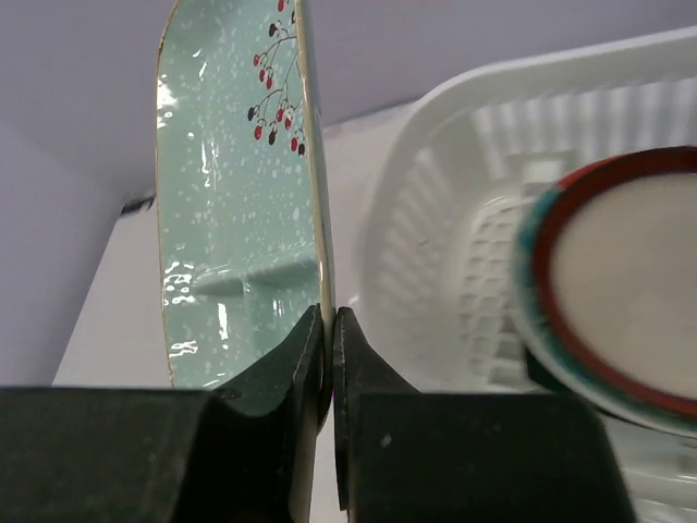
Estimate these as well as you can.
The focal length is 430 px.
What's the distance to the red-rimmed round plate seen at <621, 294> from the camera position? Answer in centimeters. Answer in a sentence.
In camera coordinates, the red-rimmed round plate seen at <621, 294> has a depth of 28.5 centimeters.
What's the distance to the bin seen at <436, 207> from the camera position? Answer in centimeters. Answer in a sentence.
In camera coordinates, the bin seen at <436, 207> has a depth of 42.0 centimeters.
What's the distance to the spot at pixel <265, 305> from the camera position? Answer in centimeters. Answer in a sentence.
In camera coordinates, the spot at pixel <265, 305> has a depth of 18.9 centimeters.
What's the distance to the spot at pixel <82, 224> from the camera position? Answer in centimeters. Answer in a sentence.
In camera coordinates, the spot at pixel <82, 224> has a depth of 86.7 centimeters.
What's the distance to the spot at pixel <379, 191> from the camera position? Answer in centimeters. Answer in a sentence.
In camera coordinates, the spot at pixel <379, 191> has a depth of 35.4 centimeters.
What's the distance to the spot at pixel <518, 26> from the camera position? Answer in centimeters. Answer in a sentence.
In camera coordinates, the spot at pixel <518, 26> has a depth of 53.2 centimeters.
